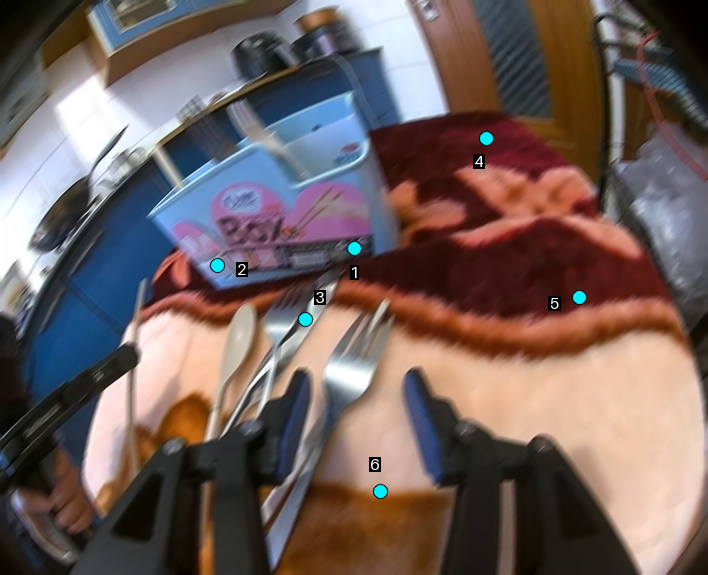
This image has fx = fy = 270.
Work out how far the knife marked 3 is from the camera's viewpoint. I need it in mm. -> 166 millimetres, roughly.
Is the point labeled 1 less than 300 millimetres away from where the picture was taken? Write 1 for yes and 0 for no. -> 1
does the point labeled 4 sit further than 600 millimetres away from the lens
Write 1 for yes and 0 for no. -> 0
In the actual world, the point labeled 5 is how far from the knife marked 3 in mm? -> About 161 millimetres, straight-line.
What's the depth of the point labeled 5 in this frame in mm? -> It's 109 millimetres away.
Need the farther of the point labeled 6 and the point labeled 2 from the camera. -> It would be the point labeled 2.
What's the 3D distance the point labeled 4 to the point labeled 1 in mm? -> Best guess: 225 millimetres.
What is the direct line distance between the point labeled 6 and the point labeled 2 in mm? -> Straight line: 214 millimetres.
